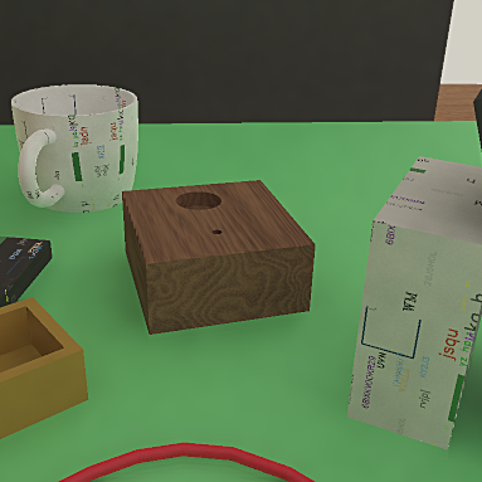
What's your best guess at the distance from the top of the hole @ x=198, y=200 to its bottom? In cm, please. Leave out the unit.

1

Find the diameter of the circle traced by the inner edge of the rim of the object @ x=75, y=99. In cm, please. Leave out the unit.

8

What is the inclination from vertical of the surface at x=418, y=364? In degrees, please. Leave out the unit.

0

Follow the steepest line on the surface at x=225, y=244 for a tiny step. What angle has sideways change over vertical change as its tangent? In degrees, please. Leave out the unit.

90

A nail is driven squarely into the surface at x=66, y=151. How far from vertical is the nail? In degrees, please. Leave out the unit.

87

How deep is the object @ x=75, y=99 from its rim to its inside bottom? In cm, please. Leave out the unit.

6

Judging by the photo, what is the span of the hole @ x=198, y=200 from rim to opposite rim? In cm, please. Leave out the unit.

3

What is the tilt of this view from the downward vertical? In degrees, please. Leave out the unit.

63

